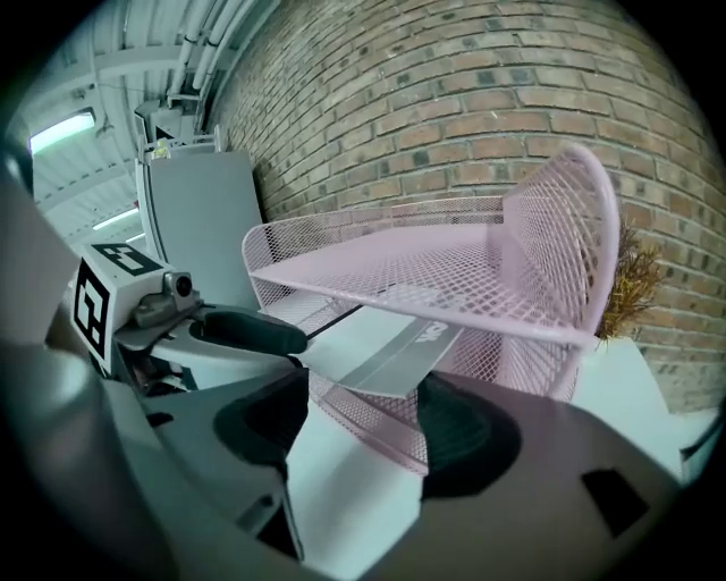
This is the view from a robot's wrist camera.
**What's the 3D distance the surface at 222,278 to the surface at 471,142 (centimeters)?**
99 centimeters

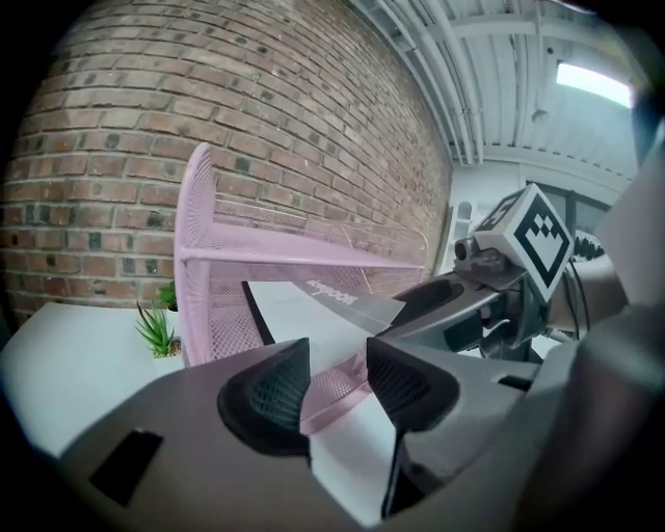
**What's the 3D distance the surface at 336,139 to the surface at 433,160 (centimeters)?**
131 centimeters

